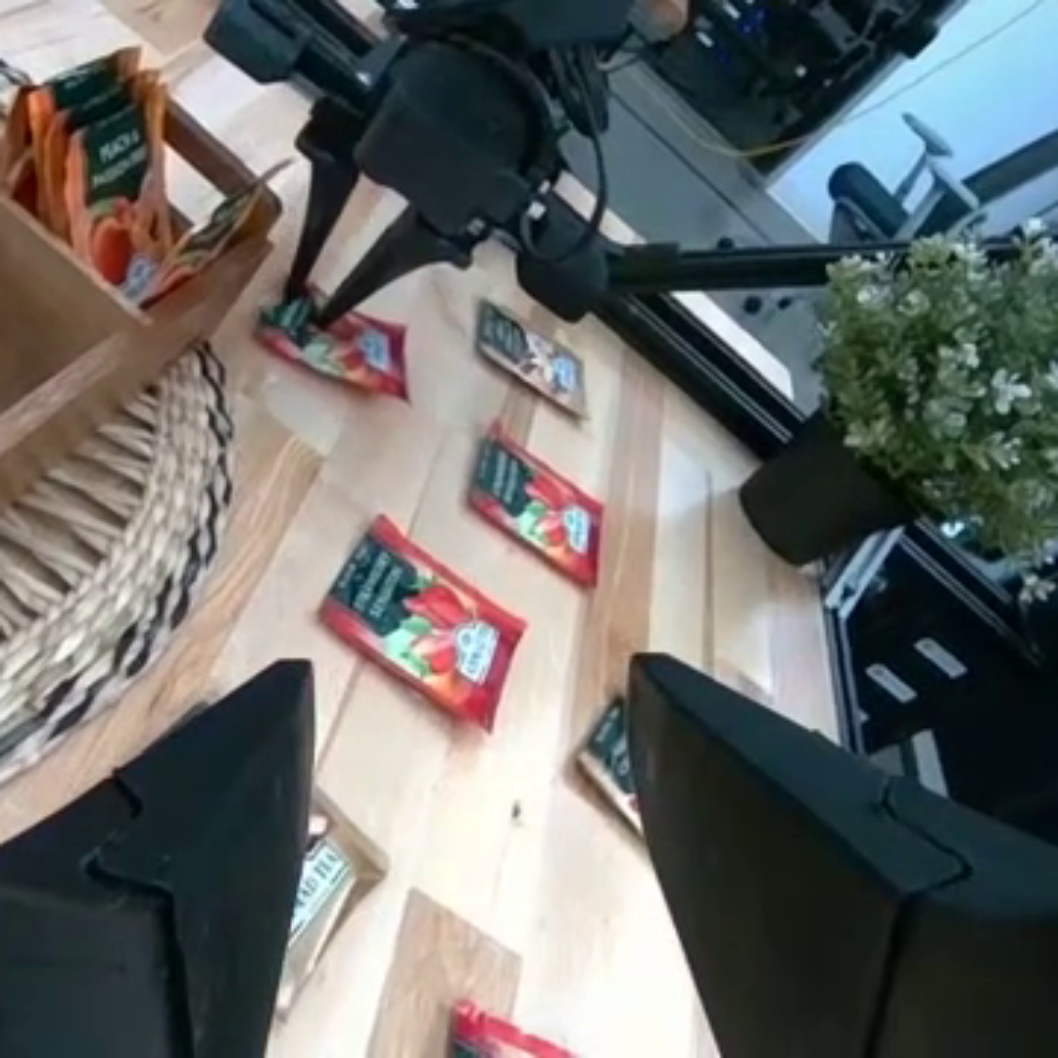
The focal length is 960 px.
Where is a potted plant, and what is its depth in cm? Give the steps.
Pixel: (983, 424)
Edge pixels: (954, 519), (961, 240)
Size in pixels = sqrt((961 - 954)^2 + (519 - 240)^2) = 279 px
Actual size: about 14.6 cm
Depth = focal length * actual size / size in pixels = 960 * 14.6 / 279 = 50.2 cm
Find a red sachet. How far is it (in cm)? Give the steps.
Pixel: (421, 621)
Edge pixels: (346, 564), (503, 682)
Size in pixels = sqrt((503 - 346)^2 + (682 - 564)^2) = 196 px
Actual size: about 7.5 cm
Depth = focal length * actual size / size in pixels = 960 * 7.5 / 196 = 36.7 cm
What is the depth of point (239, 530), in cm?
33.6
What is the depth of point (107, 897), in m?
0.06
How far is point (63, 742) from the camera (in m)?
0.26
